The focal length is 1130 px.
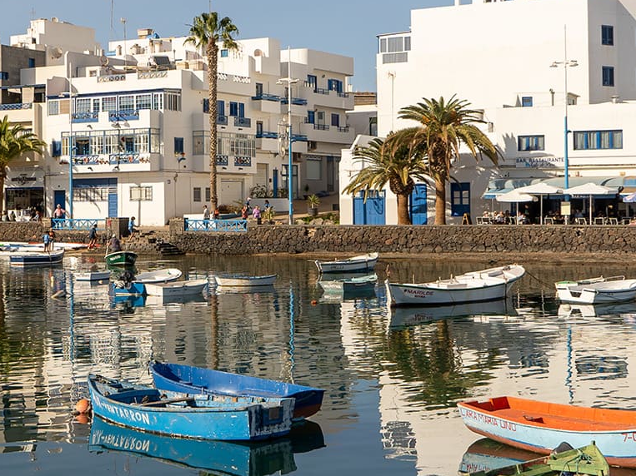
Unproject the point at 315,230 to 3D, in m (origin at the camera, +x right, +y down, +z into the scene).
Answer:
(-0.25, -0.55, 78.05)

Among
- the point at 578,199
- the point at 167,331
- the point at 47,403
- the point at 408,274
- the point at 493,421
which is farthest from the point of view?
the point at 578,199

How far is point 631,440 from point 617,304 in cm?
2921

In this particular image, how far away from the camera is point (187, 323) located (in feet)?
146

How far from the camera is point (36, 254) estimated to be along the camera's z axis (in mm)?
70998

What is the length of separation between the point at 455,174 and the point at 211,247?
689 inches

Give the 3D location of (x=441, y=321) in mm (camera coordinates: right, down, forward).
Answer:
(4685, 3226, 45490)

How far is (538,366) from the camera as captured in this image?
3449 cm

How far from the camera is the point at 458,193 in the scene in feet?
262

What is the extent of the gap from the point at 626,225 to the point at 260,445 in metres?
51.7

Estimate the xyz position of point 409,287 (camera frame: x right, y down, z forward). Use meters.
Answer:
(3.66, 2.00, 47.64)

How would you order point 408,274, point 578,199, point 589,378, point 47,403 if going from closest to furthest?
point 47,403 < point 589,378 < point 408,274 < point 578,199

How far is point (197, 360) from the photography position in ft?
115

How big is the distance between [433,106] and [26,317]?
3639cm

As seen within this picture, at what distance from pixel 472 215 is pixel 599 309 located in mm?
30549

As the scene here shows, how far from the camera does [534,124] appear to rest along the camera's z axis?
257ft

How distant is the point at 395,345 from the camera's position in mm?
38705

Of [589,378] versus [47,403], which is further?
[589,378]

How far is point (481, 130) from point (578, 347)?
42.7 m

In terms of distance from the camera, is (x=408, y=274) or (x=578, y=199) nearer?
(x=408, y=274)

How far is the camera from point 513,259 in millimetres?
71270

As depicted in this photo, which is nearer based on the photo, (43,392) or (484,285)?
(43,392)

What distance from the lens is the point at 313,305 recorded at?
1990 inches
